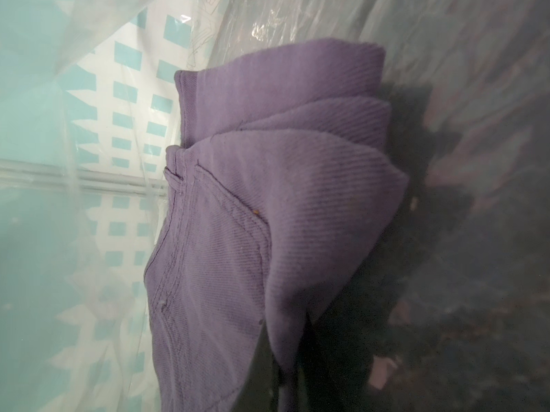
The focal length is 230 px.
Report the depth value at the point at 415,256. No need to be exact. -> about 0.07 m
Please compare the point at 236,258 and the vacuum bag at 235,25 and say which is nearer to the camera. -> the point at 236,258
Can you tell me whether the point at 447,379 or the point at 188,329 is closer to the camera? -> the point at 447,379
